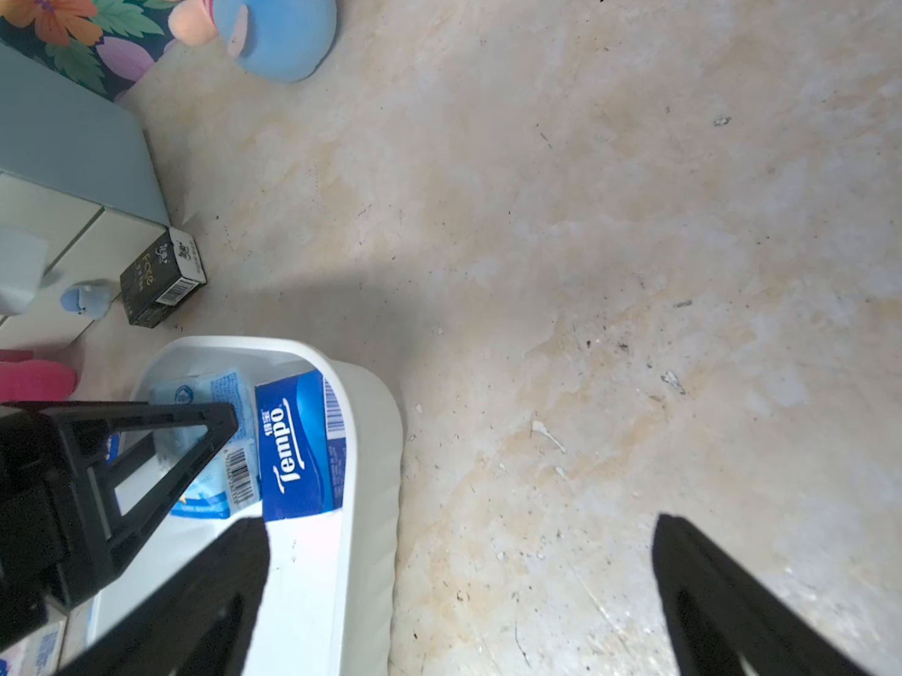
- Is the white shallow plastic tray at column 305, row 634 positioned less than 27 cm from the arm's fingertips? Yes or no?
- Yes
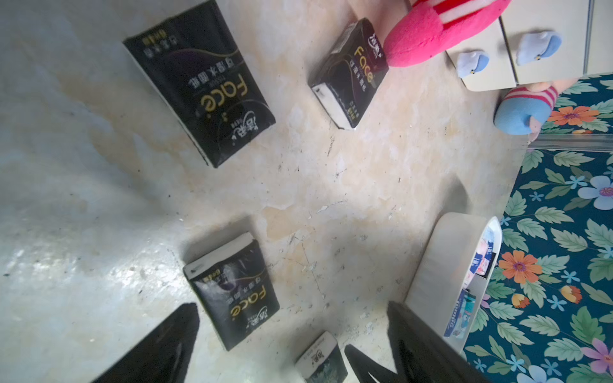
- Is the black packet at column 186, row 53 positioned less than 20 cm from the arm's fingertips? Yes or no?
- Yes
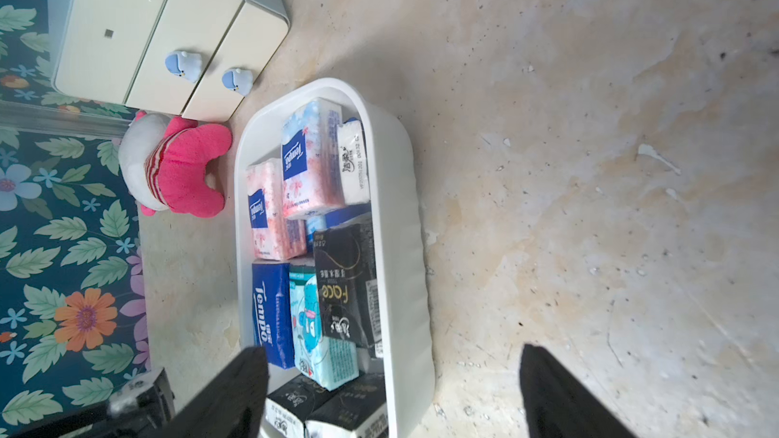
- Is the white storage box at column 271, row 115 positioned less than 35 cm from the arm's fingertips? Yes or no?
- Yes
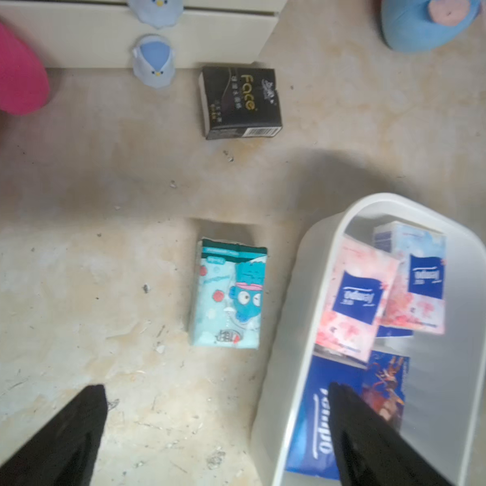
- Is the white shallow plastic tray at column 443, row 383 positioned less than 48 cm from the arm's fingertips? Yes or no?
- Yes
